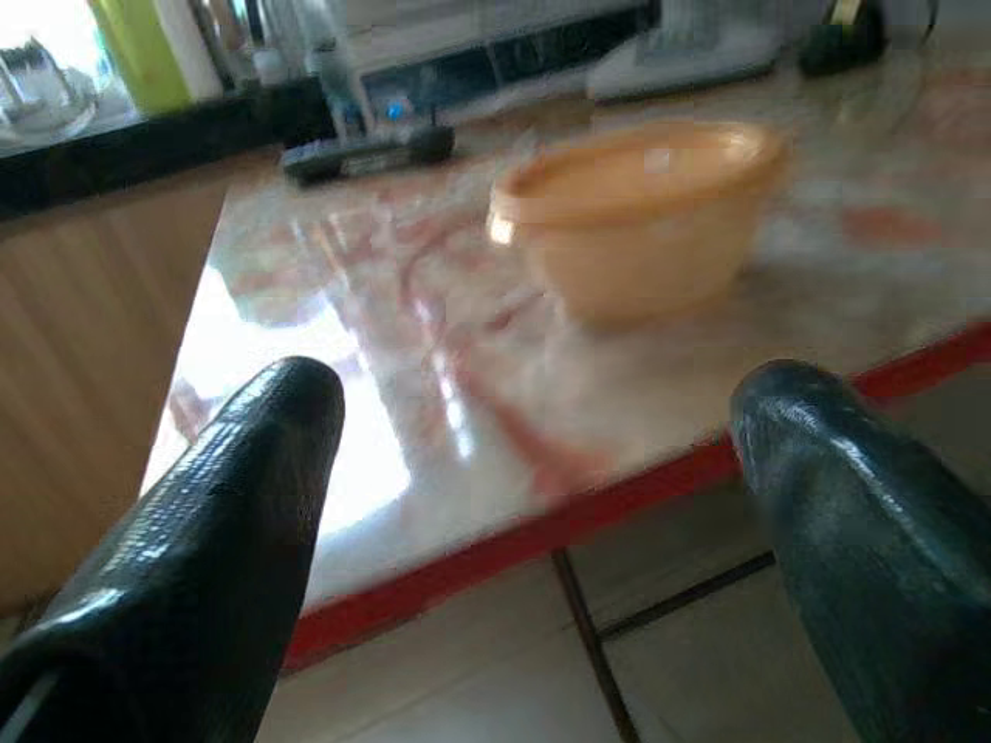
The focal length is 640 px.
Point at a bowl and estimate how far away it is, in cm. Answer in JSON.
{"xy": [635, 217], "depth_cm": 23.7}
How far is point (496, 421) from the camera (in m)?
0.238
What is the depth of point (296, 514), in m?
0.080
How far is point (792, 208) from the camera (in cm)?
36.6
